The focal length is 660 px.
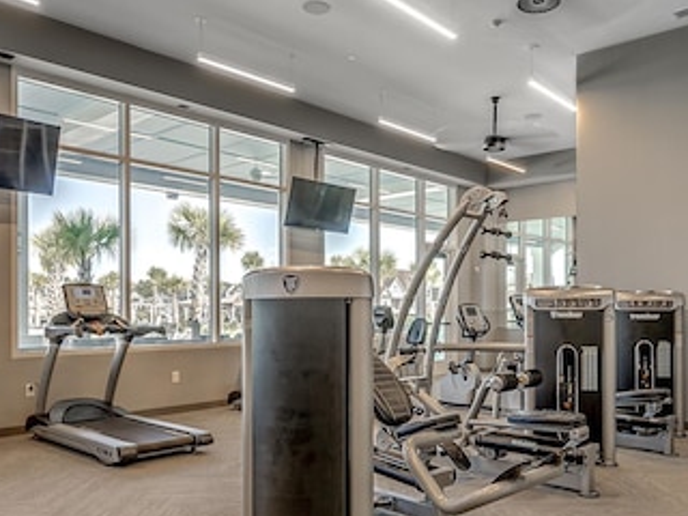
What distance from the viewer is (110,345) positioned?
7.37 meters

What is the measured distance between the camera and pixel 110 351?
728 centimetres

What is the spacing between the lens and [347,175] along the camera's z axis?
10.4 metres

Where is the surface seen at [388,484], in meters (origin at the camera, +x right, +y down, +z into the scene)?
(0.32, 1.57, 4.45)

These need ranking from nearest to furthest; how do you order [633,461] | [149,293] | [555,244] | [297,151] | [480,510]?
1. [480,510]
2. [633,461]
3. [149,293]
4. [297,151]
5. [555,244]

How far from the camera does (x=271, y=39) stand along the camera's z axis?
719 cm

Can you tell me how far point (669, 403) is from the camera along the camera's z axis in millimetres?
5494

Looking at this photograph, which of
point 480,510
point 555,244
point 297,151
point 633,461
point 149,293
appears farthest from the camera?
point 555,244

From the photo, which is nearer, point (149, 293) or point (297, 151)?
point (149, 293)

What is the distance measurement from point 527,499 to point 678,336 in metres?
2.79

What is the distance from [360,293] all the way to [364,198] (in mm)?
7725

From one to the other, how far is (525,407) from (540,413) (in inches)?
38.3

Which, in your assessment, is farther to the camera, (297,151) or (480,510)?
(297,151)

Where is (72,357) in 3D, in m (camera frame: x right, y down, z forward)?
(-2.73, 1.03, 6.97)

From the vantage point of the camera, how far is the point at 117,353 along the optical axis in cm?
646

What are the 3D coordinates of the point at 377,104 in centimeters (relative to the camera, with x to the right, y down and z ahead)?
(50, -213, 918)

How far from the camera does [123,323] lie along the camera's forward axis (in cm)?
633

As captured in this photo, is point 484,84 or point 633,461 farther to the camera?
point 484,84

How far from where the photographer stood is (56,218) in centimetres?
708

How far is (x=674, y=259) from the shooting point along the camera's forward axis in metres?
6.37

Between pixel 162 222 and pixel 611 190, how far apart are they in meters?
5.12

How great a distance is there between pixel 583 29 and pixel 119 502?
5.70 m

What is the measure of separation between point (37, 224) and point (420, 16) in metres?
4.32
